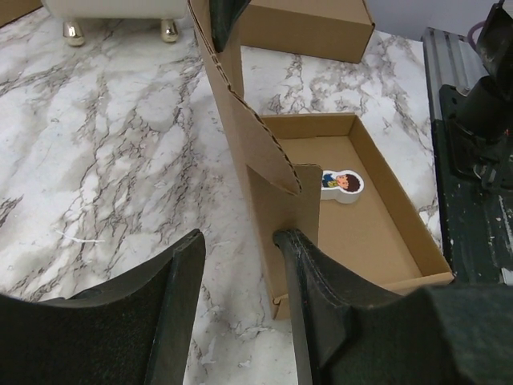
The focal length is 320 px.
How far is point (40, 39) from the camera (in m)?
0.420
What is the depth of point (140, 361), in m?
0.067
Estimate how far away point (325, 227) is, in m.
0.284
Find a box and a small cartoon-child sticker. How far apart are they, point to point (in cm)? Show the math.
Box: pixel (377, 236), depth: about 28.2 cm
Small cartoon-child sticker: pixel (342, 186), depth: about 29.6 cm
Difference across the image: about 5.3 cm
Depth difference = 29.6 - 28.2 = 1.4 cm
Straight-line distance = sqrt(difference across the image^2 + depth difference^2) = sqrt(5.3^2 + 1.4^2) = 5.5 cm
